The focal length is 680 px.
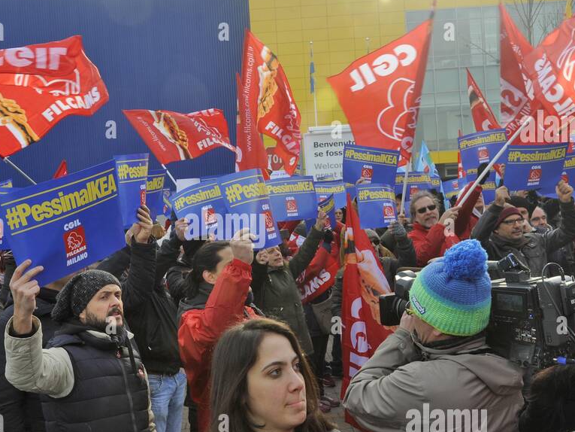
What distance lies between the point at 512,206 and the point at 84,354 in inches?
167

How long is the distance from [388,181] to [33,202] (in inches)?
203

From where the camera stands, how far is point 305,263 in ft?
23.1

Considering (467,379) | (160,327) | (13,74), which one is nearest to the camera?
(467,379)

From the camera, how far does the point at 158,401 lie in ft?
15.1

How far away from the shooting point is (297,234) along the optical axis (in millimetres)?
8897

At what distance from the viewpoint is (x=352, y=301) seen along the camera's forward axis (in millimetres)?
6173

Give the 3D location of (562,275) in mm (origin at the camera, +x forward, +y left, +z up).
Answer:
(2866, -1104, -243)

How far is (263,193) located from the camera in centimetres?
561

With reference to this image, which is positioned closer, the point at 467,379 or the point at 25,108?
the point at 467,379

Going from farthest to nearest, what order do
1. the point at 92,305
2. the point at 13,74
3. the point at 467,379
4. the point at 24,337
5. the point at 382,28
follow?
the point at 382,28, the point at 13,74, the point at 92,305, the point at 24,337, the point at 467,379

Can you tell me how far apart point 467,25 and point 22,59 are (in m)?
24.4

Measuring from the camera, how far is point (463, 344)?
2491mm

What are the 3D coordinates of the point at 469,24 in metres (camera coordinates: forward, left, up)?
(28.14, -7.04, 7.43)

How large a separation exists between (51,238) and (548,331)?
84.8 inches

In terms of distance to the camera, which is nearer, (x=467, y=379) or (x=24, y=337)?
(x=467, y=379)

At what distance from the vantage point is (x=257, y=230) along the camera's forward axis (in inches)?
218

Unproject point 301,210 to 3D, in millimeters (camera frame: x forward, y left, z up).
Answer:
(7213, -134, 54)

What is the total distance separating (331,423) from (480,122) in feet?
35.1

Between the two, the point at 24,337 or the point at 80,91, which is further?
the point at 80,91

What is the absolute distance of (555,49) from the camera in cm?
789

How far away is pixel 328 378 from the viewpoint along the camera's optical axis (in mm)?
8579

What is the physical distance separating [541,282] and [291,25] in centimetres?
2660
